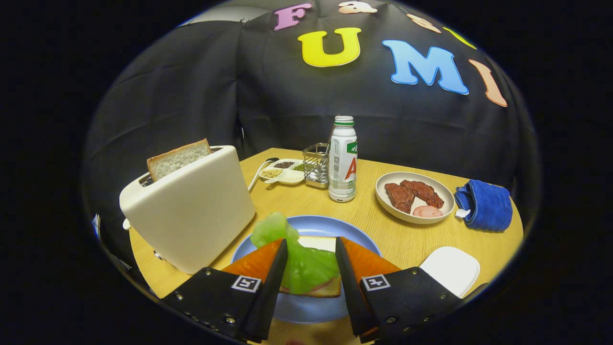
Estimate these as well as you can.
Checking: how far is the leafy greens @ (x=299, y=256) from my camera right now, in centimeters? About 12.3 centimeters.
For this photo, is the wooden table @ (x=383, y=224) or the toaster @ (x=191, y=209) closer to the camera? The toaster is closer.
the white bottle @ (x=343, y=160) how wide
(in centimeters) 6.0 centimeters
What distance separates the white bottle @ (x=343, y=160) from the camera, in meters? The depth is 0.313 meters.
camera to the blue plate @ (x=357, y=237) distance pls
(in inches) It's about 8.8 inches away.
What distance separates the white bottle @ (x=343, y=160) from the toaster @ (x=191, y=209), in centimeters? Approximately 28.3 centimeters.
